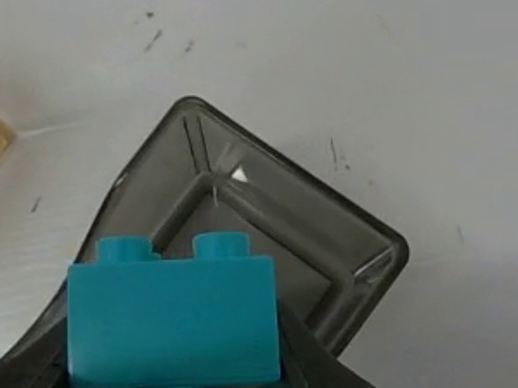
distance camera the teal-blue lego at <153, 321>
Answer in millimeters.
102 millimeters
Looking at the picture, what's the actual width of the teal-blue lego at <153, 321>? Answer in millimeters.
19 millimeters
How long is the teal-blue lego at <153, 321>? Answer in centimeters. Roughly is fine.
3 centimeters
